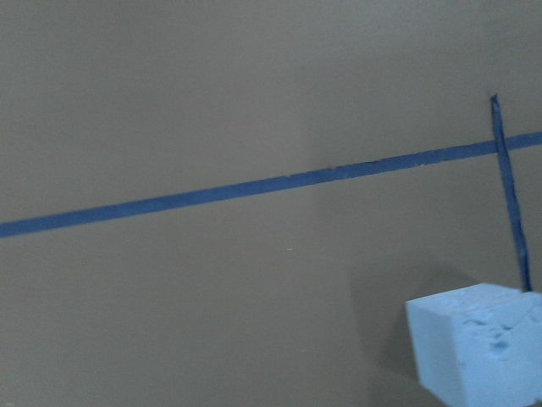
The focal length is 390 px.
At what distance from the camera does the spot at pixel 173,134 appear?
A. 27.3 cm B. 54.0 cm
A
I want to know how far the spot at pixel 46,322 is from the camera.
A. 11.6 cm B. 2.4 cm C. 25.5 cm D. 5.3 cm
C
Compute the depth of the spot at pixel 406,331 in camera coordinates.
A. 28.2 cm B. 43.8 cm
A
At what distance from the camera does the spot at pixel 257,229 appear?
A. 27.5 cm B. 16.0 cm
A
